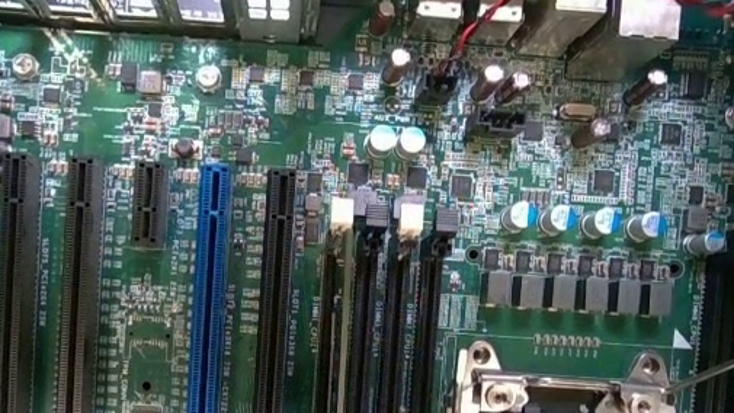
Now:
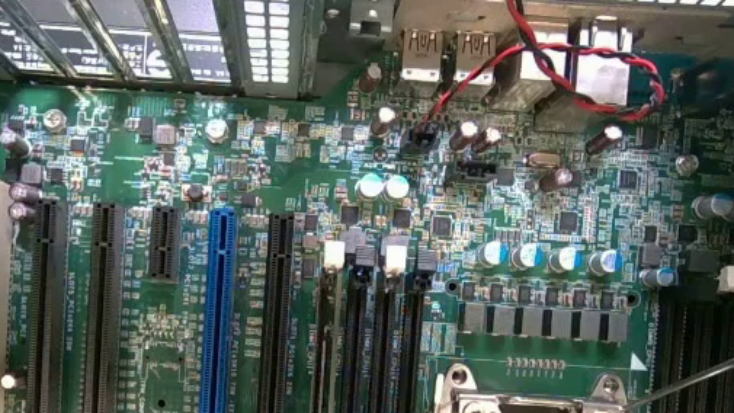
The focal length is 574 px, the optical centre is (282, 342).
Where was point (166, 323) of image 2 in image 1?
[151, 295]
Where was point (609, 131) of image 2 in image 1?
[653, 76]
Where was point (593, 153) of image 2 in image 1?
[632, 103]
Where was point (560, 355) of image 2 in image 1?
[594, 331]
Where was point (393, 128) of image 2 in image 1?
[407, 76]
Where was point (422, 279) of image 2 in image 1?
[440, 244]
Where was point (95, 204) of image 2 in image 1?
[70, 160]
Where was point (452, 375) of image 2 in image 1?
[473, 354]
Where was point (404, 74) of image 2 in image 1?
[421, 10]
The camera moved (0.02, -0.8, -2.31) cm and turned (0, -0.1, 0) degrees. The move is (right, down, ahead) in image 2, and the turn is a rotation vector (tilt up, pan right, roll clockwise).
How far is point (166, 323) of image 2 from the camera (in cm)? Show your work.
Same point in image 1: (151, 295)
Lens distortion: small
Corrected for the turn = (151, 295) rotated by (0, 0.1, 0) degrees = (152, 295)
Shift in y = 295 - 323 = -28 px
Pixels from centre = 295 - 342 = -47 px
Depth = (focal length · move down - pixels from centre · move ahead) / shift = (574 · (-0.8) - (-47) · (-2.31)) / (-28) = (-459.2 - 108.57) / (-28) = -567.77 / (-28) = 20.3 cm
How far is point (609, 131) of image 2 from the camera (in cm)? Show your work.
Same point in image 1: (653, 76)
Lens distortion: small
Corrected for the turn = (653, 76) rotated by (0, 0.1, 0) degrees = (654, 76)
Shift in y = 76 - 131 = -55 px
Pixels from centre = 76 - 342 = -266 px
Depth = (focal length · move down - pixels from centre · move ahead) / shift = (574 · (-0.8) - (-266) · (-2.31)) / (-55) = (-459.2 - 614.46) / (-55) = -1073.66 / (-55) = 19.5 cm
